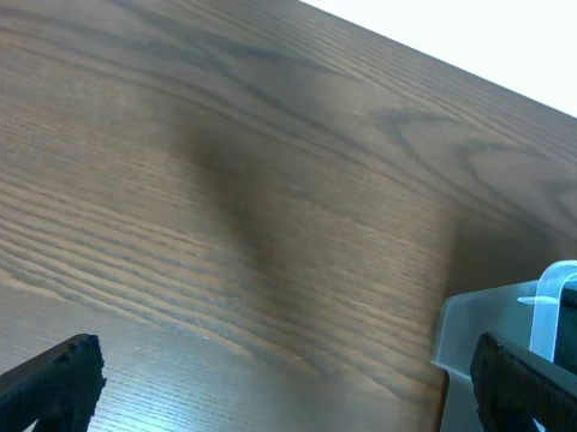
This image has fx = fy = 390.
### Estimate how far the container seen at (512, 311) sits to the left or right of the gripper tips. No need to be exact.
Right by 16 cm.

### How far ahead of the fingertips, in the direction they point, is the container? No need to be exact.
14 cm.

